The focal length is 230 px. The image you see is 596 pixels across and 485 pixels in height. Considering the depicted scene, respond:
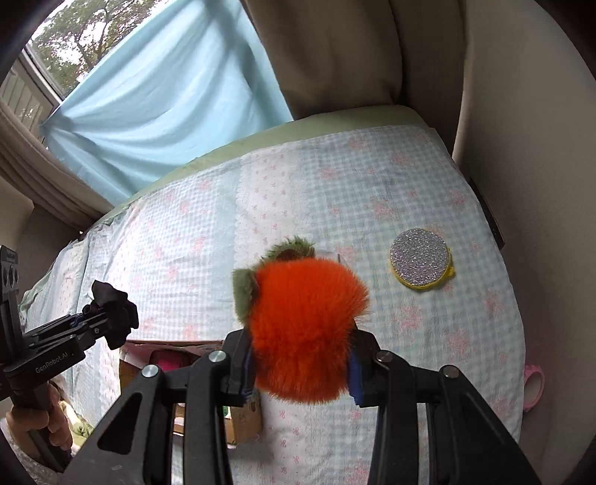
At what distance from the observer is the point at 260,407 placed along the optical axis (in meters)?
0.337

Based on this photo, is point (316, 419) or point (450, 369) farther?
point (316, 419)

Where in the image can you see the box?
[156,358]

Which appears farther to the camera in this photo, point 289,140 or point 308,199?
point 289,140

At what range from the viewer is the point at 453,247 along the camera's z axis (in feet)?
1.124

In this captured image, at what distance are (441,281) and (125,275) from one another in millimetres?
864

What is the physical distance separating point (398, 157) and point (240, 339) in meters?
0.512

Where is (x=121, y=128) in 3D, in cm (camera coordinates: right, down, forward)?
(-82.4, -58.9, 69.7)

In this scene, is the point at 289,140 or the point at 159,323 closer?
the point at 159,323

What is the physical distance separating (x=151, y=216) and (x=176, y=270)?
298 millimetres

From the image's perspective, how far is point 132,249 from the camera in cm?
64.1

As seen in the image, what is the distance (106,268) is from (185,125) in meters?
0.681

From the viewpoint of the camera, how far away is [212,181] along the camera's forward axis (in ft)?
2.012

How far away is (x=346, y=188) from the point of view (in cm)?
46.2

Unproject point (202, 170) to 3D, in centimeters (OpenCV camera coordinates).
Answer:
(-31.5, -27.7, 66.3)

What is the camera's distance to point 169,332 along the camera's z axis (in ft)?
1.516

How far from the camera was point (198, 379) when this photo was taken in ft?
0.200

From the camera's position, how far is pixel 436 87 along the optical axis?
442mm
